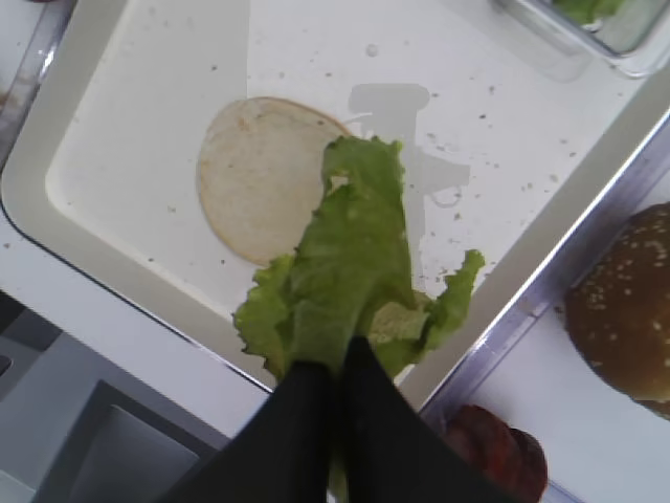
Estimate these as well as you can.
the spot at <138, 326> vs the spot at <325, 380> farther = spot at <138, 326>
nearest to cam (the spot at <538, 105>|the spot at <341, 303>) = spot at <341, 303>
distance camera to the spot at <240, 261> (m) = 0.291
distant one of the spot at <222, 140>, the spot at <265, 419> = spot at <222, 140>
